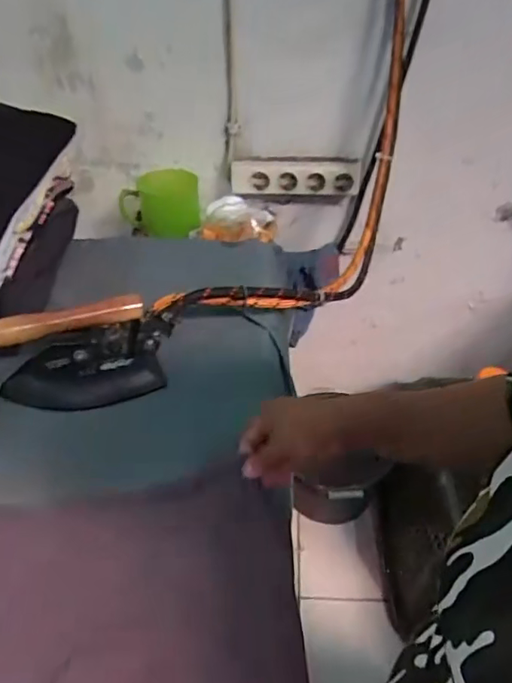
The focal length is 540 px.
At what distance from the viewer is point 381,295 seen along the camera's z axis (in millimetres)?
1252

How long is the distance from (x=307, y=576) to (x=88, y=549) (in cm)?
89.6

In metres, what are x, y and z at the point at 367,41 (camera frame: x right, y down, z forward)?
(0.172, -0.465, 0.841)

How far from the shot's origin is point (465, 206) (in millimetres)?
1055

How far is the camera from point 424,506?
111.6 centimetres

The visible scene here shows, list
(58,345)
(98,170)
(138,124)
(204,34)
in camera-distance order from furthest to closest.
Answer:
(98,170)
(138,124)
(204,34)
(58,345)

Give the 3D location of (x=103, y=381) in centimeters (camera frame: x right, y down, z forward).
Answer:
(-19.1, 4.9, 67.9)

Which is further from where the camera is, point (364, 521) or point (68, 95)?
point (364, 521)

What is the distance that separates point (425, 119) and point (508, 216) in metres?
0.276

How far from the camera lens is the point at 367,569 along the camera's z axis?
1.294 meters

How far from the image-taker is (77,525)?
0.542 m

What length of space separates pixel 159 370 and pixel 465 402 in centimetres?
37.7

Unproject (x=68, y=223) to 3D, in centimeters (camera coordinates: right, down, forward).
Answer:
(-29.2, -18.3, 84.4)

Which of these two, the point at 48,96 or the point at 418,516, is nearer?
the point at 48,96

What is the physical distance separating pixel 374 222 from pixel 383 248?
0.273m

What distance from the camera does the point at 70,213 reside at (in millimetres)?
853

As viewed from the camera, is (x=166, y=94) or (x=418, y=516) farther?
(x=418, y=516)

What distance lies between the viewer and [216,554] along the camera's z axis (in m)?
0.518

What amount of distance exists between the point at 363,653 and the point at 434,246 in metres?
0.881

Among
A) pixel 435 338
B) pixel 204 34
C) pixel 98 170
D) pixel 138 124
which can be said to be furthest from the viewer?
pixel 435 338

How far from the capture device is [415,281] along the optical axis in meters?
1.218

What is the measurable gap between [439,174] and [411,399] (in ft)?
2.151

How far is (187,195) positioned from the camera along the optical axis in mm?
991
